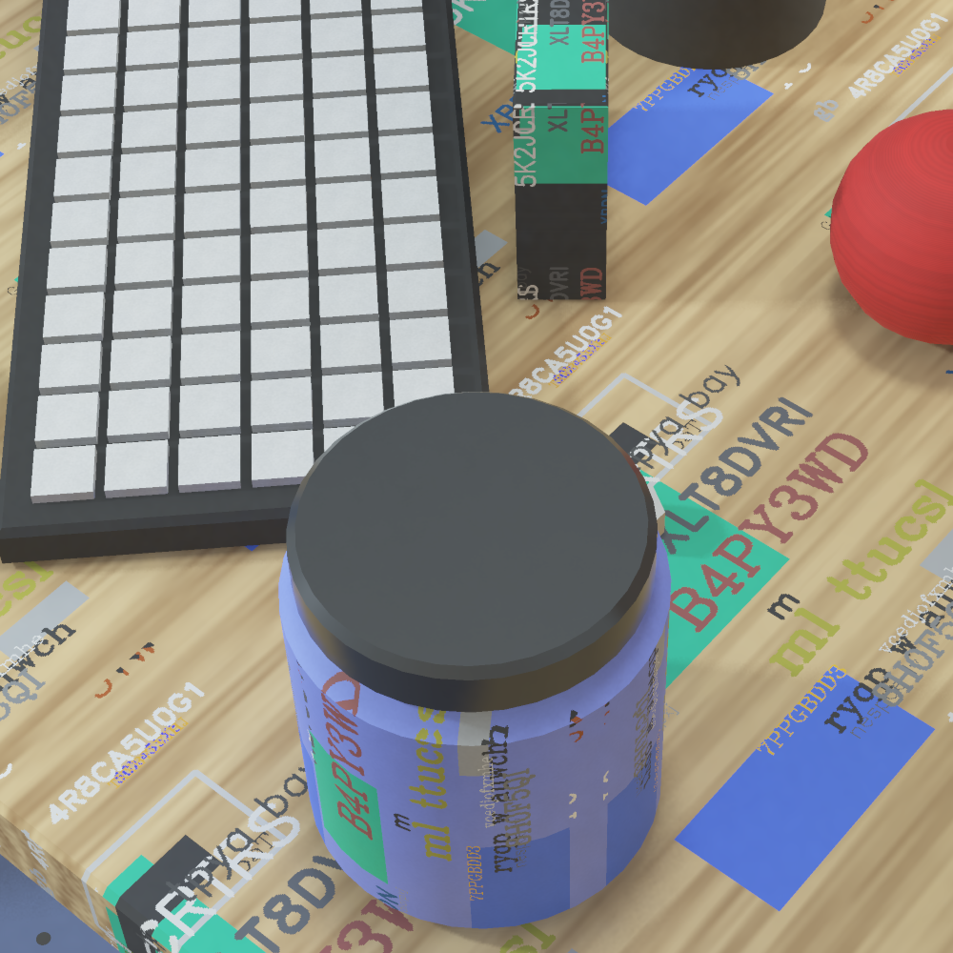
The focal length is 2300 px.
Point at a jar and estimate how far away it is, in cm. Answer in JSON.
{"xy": [477, 656], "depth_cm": 45.3}
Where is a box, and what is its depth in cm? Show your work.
Pixel: (561, 148)
Edge pixels: (514, 150), (607, 150)
Size in pixels = 607 − 514 = 93 px
Real size ≈ 2.5 cm
Depth = focal length × real size / size in pixels = 2300 × 2.5 / 93 = 61.8 cm
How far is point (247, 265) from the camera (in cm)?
65.0
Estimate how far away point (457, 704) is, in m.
0.46
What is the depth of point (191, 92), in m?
0.69
